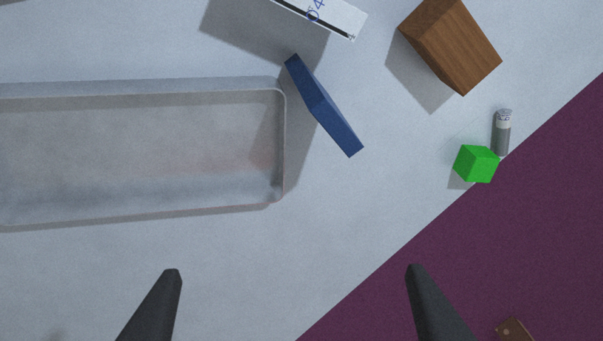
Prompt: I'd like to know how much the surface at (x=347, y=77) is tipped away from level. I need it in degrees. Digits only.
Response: 0

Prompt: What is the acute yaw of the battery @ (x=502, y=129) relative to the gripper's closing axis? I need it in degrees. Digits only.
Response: 80

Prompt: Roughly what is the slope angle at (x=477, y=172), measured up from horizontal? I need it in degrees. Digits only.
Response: 0

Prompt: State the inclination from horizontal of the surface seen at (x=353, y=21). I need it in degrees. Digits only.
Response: 0

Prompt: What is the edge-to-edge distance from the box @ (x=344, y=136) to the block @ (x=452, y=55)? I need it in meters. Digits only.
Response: 0.08

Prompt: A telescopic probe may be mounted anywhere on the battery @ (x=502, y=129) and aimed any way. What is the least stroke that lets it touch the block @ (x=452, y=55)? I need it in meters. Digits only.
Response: 0.07

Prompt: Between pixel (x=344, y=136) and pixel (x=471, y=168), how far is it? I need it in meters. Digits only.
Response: 0.20

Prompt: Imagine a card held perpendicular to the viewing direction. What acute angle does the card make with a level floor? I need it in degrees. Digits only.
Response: 34

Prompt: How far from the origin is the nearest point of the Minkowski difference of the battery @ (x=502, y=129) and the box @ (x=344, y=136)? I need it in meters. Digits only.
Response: 0.18

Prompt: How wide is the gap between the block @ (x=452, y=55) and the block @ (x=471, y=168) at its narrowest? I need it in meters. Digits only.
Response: 0.08

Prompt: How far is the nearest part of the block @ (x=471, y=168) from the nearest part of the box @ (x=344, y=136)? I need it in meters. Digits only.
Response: 0.16

